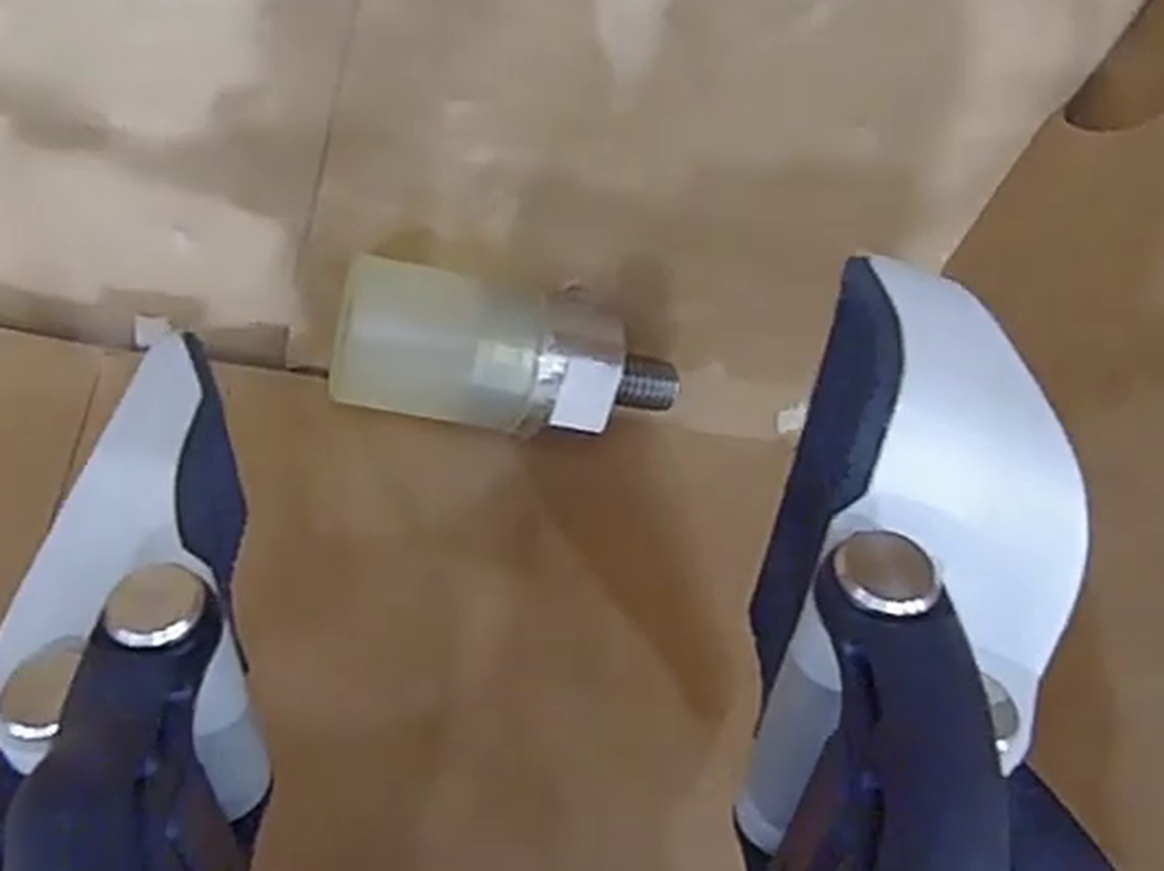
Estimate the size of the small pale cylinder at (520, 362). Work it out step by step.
Physical size: about 6.1 cm
Edge pixels: (336, 324), (674, 395)
Size in pixels = sqrt((674 - 336)^2 + (395 - 324)^2) = 345 px
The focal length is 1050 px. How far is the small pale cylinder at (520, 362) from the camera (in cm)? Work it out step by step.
Depth = focal length * physical size / size in pixels = 1050 * 6.1 / 345 = 18.6 cm
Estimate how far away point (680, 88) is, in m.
0.16
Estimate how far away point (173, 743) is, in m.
0.08
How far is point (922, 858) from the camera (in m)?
0.07
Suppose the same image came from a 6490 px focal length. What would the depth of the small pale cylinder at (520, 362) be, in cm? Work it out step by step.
Depth = focal length * physical size / size in pixels = 6490 * 6.1 / 345 = 114.8 cm
